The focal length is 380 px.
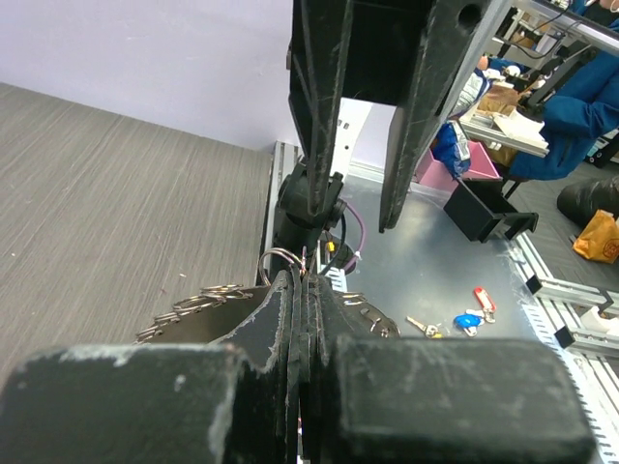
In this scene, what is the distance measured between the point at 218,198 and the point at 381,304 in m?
0.312

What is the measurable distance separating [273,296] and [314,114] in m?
0.073

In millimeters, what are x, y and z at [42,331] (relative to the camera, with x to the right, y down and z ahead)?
(-279, 101, 390)

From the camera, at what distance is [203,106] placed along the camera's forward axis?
2.407 feet

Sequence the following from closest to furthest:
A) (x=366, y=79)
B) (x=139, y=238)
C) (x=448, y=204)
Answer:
(x=366, y=79) → (x=139, y=238) → (x=448, y=204)

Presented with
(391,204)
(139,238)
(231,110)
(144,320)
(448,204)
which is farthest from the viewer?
(448,204)

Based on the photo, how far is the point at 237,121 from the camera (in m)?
0.755

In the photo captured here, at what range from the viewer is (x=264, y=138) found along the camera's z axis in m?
0.780

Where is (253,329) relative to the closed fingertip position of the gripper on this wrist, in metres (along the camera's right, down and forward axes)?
(-0.010, 0.004, -0.061)

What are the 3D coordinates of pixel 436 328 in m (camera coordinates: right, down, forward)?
(0.188, 0.140, 0.563)

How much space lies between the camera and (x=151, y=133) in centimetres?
70.4

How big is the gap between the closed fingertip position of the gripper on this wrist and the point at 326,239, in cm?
48.2

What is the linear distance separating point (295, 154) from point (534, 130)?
927mm

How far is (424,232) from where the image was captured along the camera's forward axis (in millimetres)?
738

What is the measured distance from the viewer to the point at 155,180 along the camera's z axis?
2.014 feet

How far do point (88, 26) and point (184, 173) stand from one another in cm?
29.9

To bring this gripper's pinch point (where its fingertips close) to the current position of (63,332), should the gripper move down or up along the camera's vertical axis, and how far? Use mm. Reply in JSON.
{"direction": "down", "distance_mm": 85}

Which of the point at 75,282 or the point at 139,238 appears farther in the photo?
the point at 139,238

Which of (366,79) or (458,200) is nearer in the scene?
(366,79)

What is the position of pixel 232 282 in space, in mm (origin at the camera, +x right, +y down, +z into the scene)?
(-105, 66, 515)

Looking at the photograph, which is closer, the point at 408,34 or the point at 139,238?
the point at 408,34

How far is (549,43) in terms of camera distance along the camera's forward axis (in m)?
0.785

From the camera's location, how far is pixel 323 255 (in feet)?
1.988

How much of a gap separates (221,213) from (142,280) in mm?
177

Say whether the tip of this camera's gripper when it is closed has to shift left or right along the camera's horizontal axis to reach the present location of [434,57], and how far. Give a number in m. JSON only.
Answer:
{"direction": "right", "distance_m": 0.048}

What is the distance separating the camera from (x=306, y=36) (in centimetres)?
13.8

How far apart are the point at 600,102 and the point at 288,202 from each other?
114.5cm
